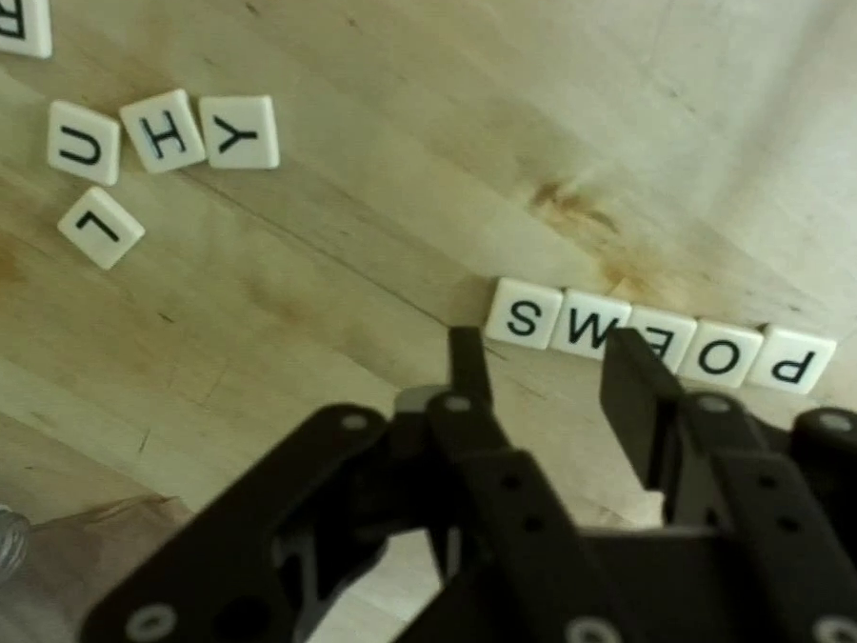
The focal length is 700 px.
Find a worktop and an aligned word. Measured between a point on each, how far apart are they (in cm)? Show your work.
Worktop: pixel (370, 72), depth ≈ 17.5 cm
Aligned word: pixel (661, 321), depth ≈ 19.3 cm
Offset across the image ≈ 10.1 cm
Depth offset = 19.3 − 17.5 = 1.8 cm
Distance = √(offset across the image² + depth offset²) = √(10.1² + 1.8²) = 10.3 cm
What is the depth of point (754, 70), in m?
0.16
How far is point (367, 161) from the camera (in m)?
0.19
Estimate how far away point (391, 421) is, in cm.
13.0
